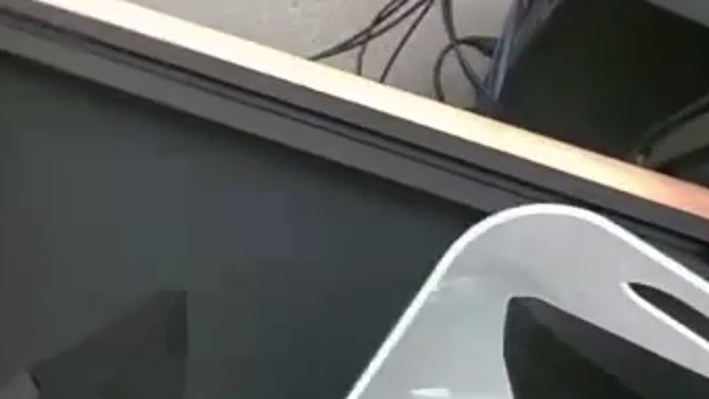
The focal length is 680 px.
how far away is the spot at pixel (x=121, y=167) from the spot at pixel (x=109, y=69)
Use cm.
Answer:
~3.3 cm
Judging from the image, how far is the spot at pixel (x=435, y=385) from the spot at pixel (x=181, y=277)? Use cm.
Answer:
~8.8 cm
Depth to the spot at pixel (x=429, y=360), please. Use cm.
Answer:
~19.7 cm
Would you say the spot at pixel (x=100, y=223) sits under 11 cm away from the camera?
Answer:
no
